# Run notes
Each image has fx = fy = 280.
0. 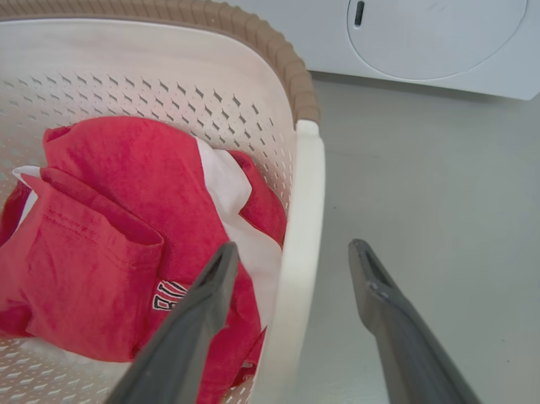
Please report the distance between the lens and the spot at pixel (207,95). Roughly 6.9 inches.
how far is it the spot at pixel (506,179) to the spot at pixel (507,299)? Roughly 4.6 inches.
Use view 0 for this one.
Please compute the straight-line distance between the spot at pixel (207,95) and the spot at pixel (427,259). Roughly 9.2 inches.
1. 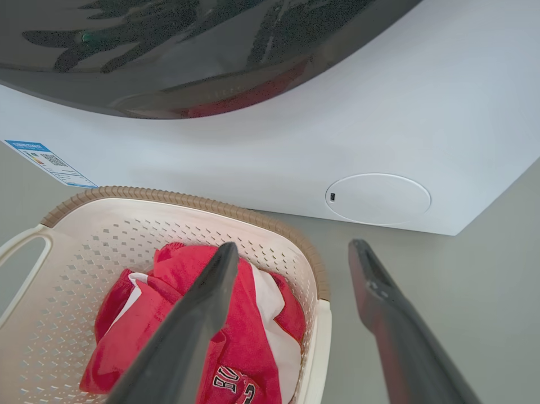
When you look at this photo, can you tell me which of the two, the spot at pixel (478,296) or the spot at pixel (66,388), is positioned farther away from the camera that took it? The spot at pixel (478,296).
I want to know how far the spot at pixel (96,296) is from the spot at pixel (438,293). Roughly 16.5 inches.
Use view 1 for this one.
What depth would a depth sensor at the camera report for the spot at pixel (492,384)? Roughly 10.9 inches.
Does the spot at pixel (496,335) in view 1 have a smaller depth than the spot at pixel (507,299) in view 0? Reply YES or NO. NO.
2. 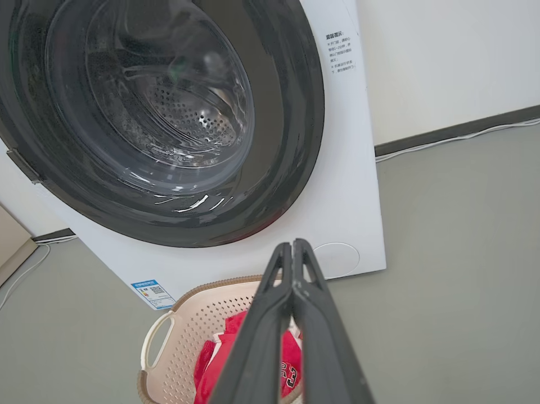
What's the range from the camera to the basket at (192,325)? Roughly 23.7 inches.
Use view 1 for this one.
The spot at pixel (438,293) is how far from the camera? Roughly 13.4 inches.
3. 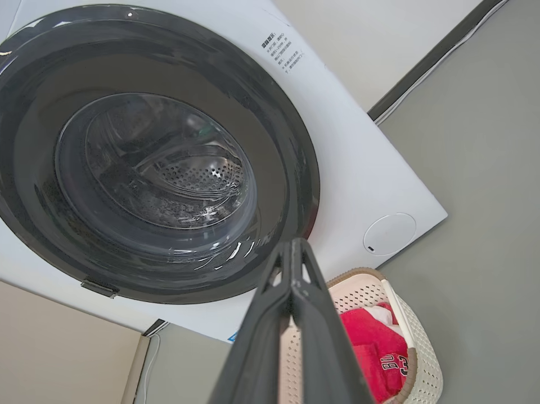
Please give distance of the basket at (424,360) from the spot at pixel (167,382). Roughly 48.1 inches.
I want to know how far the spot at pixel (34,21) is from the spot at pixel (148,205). Roughly 12.4 inches.
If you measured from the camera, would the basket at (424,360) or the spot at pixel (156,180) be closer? The basket at (424,360).
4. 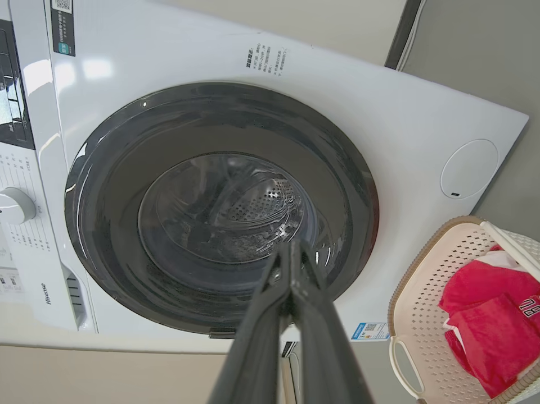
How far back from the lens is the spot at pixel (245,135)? Roughly 16.2 inches.
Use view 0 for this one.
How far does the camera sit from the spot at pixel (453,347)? Roughly 8.7 inches.
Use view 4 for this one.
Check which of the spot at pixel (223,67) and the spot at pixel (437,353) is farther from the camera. The spot at pixel (437,353).
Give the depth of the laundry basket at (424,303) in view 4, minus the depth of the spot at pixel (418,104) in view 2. -17.8 inches.
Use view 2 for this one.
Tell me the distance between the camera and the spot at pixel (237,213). Roughly 20.6 inches.
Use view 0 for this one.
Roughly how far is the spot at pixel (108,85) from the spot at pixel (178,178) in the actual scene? Roughly 3.1 inches.
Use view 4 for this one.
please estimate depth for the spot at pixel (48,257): Roughly 22.0 inches.
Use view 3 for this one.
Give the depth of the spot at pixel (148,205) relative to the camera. Roughly 22.2 inches.
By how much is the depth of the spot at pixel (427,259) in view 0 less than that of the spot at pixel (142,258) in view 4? 10.7 inches.
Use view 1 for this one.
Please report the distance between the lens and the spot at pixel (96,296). Roughly 12.4 inches.
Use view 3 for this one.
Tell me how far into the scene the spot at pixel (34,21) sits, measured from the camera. Roughly 13.2 inches.
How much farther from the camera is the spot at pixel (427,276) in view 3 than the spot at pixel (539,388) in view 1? 11.4 inches.
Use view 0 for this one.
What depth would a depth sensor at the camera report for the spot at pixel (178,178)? Roughly 7.0 inches.
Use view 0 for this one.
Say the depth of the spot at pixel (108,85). Roughly 7.6 inches.
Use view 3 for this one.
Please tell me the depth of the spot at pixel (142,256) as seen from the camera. Roughly 22.4 inches.
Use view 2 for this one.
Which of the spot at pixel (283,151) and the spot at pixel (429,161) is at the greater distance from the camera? The spot at pixel (429,161).
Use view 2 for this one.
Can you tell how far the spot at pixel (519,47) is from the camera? Roughly 33.8 inches.
